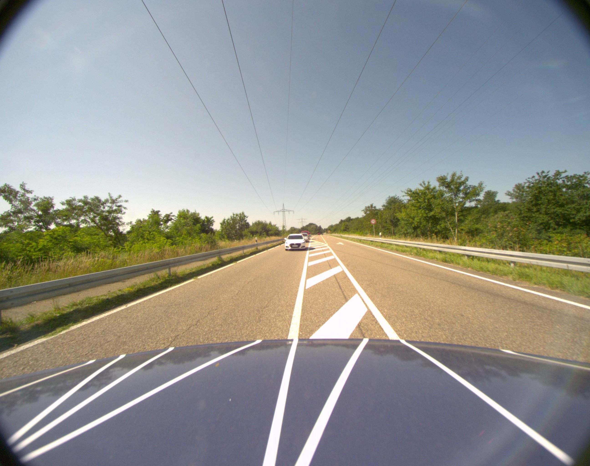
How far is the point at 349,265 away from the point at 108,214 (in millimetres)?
20928

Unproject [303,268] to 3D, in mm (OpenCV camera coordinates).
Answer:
(358, 1516, 9402)

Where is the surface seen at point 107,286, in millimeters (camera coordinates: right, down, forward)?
(-4503, 1210, 4947)

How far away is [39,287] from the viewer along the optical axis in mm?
6320

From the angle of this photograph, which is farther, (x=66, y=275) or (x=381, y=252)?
(x=381, y=252)

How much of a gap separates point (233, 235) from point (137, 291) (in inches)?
1723

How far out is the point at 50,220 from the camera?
13.5 meters

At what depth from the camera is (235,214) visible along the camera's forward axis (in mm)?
47887

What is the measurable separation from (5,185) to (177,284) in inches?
626

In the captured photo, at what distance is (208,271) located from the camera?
9076 millimetres

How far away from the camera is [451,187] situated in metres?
17.6

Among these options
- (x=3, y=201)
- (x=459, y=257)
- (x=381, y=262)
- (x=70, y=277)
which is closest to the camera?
(x=70, y=277)

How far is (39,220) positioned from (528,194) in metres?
48.6

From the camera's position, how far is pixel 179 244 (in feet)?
52.2

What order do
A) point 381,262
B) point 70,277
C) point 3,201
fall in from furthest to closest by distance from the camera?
point 3,201
point 381,262
point 70,277

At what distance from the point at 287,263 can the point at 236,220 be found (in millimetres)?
41232

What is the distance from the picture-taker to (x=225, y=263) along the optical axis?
36.8 ft

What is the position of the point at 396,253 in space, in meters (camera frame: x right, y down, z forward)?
(6.87, 1.23, 14.17)

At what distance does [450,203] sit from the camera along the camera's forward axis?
58.2 feet

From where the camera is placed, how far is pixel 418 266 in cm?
905

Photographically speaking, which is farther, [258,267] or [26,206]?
[26,206]

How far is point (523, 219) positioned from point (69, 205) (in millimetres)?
45625

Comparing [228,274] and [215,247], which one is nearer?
[228,274]
